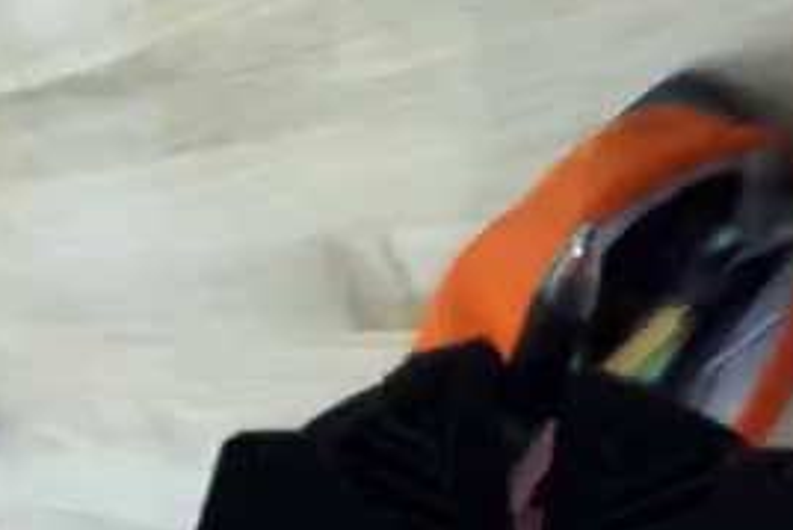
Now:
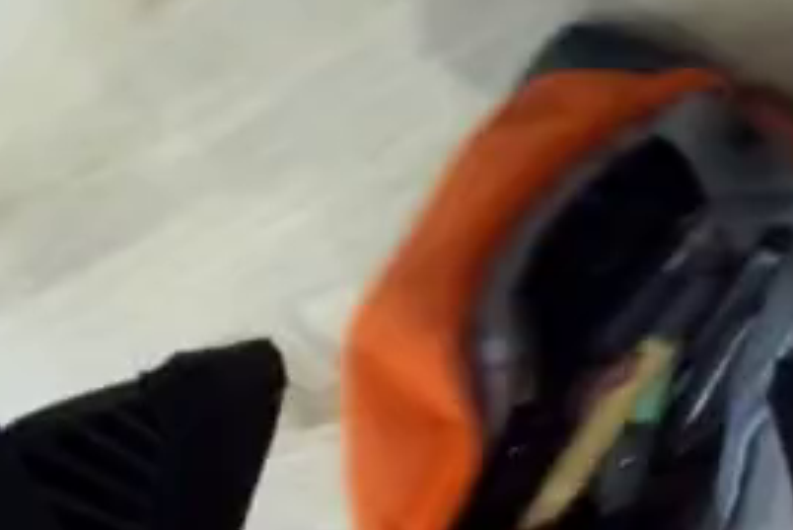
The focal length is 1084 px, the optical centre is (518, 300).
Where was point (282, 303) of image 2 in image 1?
[376, 222]
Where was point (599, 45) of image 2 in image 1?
[701, 93]
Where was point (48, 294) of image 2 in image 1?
[177, 159]
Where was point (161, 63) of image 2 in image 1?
[357, 6]
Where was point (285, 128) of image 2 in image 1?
[436, 85]
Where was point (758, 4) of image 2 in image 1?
out of view
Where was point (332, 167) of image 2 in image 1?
[461, 125]
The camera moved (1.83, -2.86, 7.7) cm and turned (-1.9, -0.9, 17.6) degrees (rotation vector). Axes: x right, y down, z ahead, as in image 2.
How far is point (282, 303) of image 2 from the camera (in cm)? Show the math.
Match in image 1: (376, 222)
Lens distortion: small
Corrected for the turn = (376, 222) rotated by (1.9, 0.9, -17.6) degrees = (370, 231)
Parallax in x = 370 - 282 = 88 px
Pixels from centre = 370 - 518 = -148 px
Depth = (focal length * move right - pixels from centre * move ahead) / parallax = (1084 * 1.83 - (-148) * 7.7) / 88 = (1983.72 - (-1139.6)) / 88 = 3123.32 / 88 = 35.5 cm
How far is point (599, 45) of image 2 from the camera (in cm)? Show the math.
Match in image 1: (701, 93)
Lens distortion: small
Corrected for the turn = (701, 93) rotated by (1.9, 0.9, -17.6) degrees = (642, 7)
Parallax in x = 642 - 599 = 43 px
Pixels from centre = 642 - 518 = 124 px
Depth = (focal length * move right - pixels from centre * move ahead) / parallax = (1084 * 1.83 - 124 * 7.7) / 43 = (1983.72 - 954.8) / 43 = 1028.92 / 43 = 23.9 cm
